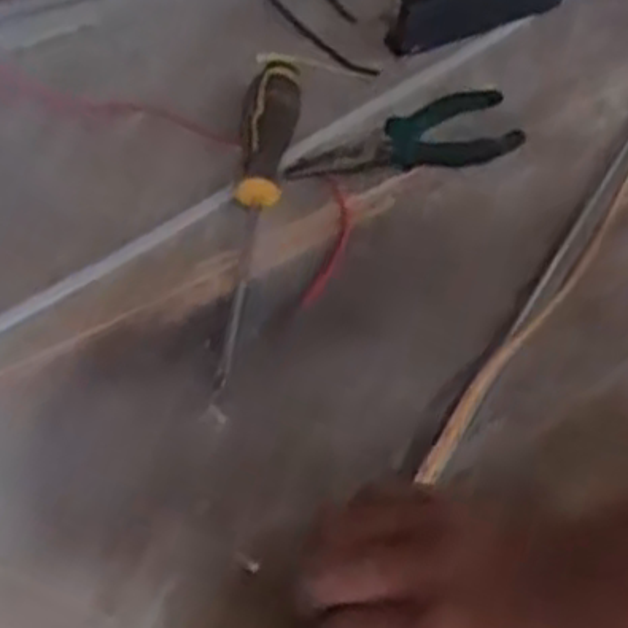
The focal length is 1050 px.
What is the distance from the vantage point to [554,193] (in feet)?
2.137

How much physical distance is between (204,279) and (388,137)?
151 mm

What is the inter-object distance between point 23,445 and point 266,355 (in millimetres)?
129

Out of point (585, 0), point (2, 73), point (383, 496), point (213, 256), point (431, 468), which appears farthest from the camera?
point (585, 0)

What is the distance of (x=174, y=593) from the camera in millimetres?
491

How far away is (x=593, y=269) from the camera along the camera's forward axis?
58.8 centimetres

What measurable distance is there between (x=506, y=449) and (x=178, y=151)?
0.921 ft

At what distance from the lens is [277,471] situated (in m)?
0.527

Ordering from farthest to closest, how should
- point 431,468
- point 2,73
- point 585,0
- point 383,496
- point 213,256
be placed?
point 585,0, point 2,73, point 213,256, point 431,468, point 383,496

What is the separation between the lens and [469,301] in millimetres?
611

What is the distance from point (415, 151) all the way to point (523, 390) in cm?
17.7

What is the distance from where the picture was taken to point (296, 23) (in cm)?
73.0

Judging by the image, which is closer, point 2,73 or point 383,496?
point 383,496

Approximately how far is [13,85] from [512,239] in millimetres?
327

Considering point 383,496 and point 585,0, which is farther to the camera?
point 585,0

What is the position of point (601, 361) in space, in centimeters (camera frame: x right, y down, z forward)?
(15.8, 2.6, 56.7)

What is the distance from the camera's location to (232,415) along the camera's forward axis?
54.4cm

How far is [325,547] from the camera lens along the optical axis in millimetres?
436

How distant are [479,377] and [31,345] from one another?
0.233 m

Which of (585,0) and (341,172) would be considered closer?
(341,172)

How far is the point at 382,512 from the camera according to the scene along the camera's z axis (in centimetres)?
43.9

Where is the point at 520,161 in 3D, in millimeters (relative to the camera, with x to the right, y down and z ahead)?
(132, -97, 655)

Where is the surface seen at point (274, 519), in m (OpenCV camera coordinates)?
(-0.018, 0.097, 0.507)
